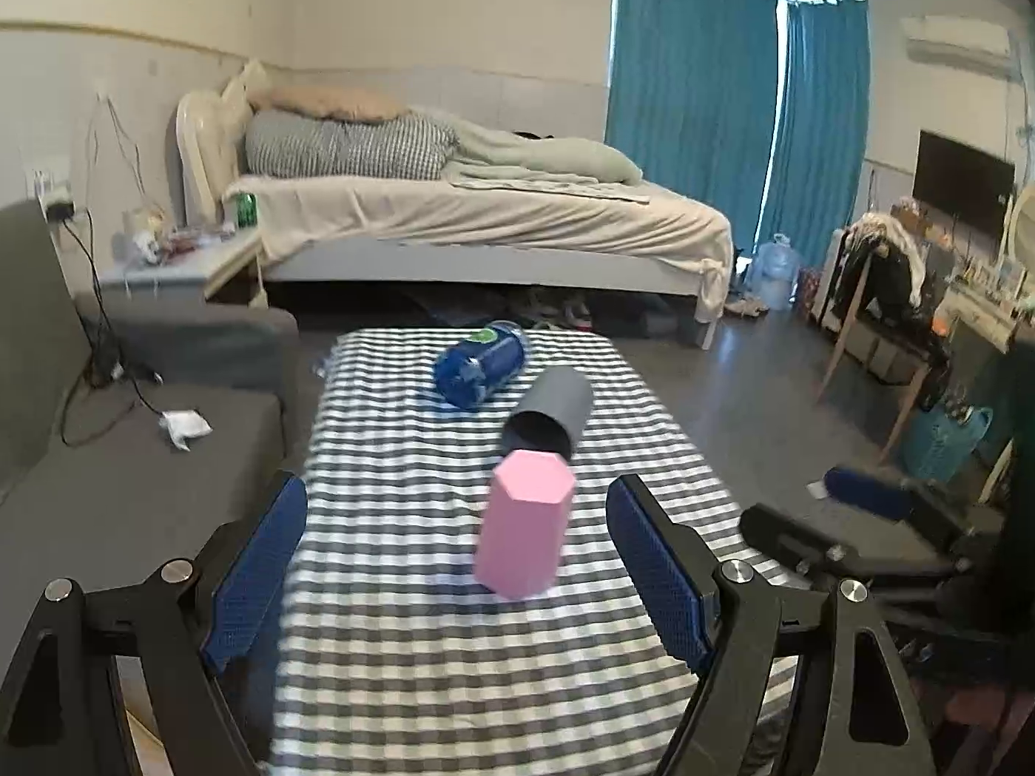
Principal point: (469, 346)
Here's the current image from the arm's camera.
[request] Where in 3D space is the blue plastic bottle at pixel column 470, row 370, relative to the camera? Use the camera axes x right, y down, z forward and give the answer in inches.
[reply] 0.6, 0.5, 18.7
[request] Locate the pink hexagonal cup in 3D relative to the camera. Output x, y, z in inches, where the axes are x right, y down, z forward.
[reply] 1.8, 3.2, 10.5
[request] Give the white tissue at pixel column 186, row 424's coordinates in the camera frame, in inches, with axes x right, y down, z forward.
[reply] -18.5, 4.6, 27.2
